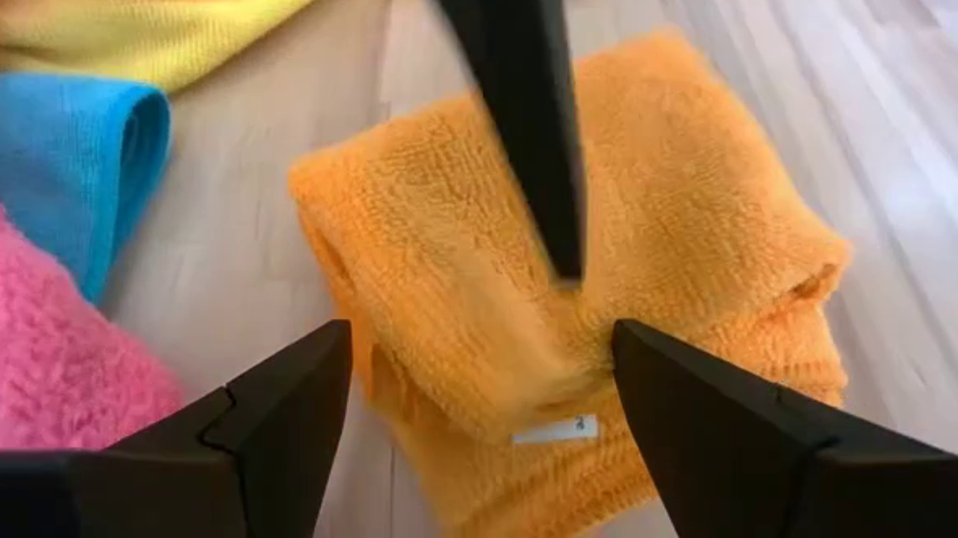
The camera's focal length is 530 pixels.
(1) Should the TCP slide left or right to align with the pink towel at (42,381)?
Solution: Left, no doubt.
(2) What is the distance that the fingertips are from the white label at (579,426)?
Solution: roughly 0.029 m
